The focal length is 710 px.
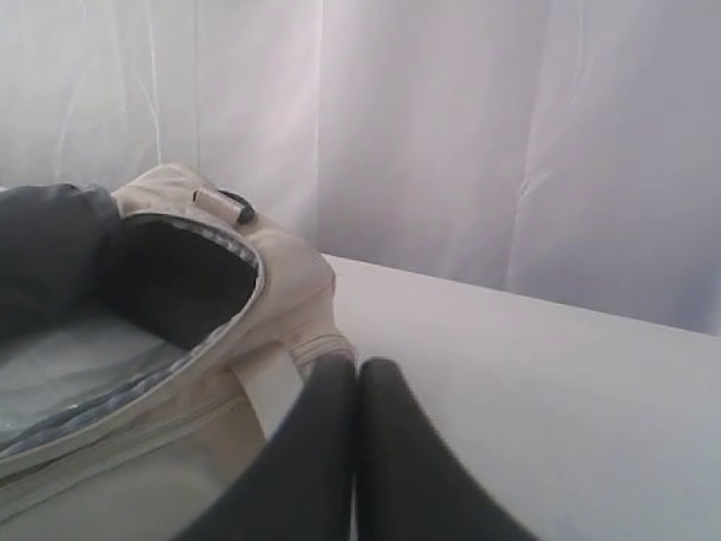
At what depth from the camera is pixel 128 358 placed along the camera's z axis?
1.737ft

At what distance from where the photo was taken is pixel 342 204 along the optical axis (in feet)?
2.944

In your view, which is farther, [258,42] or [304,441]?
[258,42]

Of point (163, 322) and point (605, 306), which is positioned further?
point (605, 306)

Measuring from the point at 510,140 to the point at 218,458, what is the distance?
519 mm

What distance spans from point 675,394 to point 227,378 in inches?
17.03

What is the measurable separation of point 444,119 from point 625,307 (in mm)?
317

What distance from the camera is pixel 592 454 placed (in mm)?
596

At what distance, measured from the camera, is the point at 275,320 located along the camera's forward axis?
0.471 meters

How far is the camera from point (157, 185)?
56.3 cm

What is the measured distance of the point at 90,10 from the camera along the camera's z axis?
86.3 centimetres

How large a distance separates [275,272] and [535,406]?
29.1 centimetres

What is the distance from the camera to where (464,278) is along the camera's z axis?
907 millimetres

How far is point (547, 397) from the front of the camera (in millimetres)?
651

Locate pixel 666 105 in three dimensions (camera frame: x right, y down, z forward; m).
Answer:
(0.321, -0.173, 0.748)

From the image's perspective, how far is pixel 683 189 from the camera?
78.7 centimetres

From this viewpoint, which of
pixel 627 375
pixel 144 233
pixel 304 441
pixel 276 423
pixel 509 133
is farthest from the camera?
pixel 509 133

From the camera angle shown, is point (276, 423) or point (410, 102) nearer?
point (276, 423)

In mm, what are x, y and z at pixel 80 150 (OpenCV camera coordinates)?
(-375, -161, 956)

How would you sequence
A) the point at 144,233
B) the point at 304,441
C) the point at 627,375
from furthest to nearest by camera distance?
the point at 627,375 → the point at 144,233 → the point at 304,441

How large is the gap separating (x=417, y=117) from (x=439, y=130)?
0.030 metres

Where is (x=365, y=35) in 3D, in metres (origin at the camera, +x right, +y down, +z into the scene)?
(0.006, -0.263, 0.789)
